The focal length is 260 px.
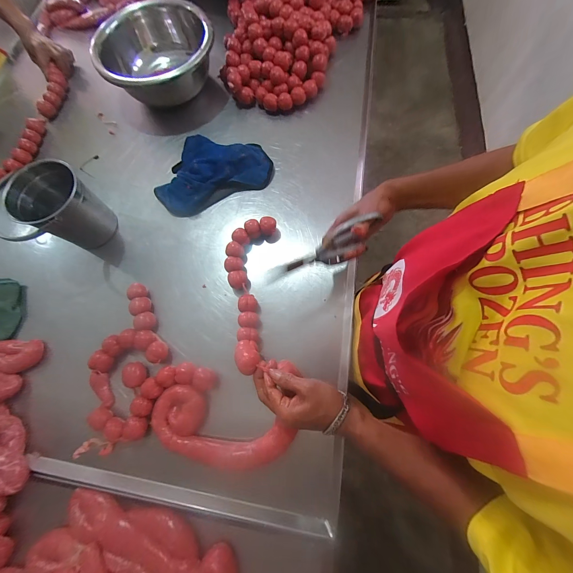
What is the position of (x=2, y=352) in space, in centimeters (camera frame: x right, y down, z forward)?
(-53.5, 12.4, 49.2)

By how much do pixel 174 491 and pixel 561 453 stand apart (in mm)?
494

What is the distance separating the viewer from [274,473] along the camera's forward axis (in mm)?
448

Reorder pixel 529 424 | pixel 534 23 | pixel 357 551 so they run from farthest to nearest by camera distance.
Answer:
pixel 534 23 → pixel 357 551 → pixel 529 424

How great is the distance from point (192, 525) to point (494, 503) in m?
0.425

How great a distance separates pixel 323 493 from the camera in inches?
17.00

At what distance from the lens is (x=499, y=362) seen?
0.176m

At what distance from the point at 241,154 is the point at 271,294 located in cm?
33.6

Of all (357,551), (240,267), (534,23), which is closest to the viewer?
(240,267)

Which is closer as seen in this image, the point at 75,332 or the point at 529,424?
the point at 529,424

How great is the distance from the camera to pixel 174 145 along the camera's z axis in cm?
65.2

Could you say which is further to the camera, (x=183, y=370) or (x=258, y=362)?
(x=183, y=370)

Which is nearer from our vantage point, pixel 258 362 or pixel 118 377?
pixel 258 362

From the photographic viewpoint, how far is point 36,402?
489mm

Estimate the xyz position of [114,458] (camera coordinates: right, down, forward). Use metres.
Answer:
(-0.292, 0.292, 0.444)

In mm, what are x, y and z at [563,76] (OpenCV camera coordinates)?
(1158, -879, 1091)

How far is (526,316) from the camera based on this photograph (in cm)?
16.7

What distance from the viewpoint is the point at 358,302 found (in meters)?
0.467

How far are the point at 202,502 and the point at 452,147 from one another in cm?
202.4

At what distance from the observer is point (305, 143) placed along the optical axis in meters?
0.645

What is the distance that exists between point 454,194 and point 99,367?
2.198ft

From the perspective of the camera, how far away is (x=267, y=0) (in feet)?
2.151

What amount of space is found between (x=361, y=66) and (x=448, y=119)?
1.227 meters
